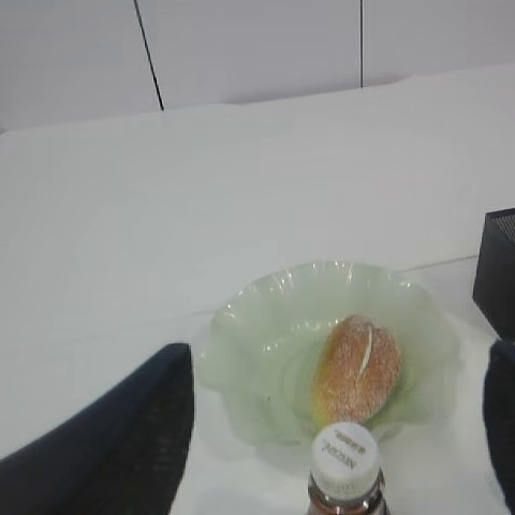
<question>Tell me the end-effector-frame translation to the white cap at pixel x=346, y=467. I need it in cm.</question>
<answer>right 0.5 cm / down 10.7 cm / forward 8.4 cm</answer>
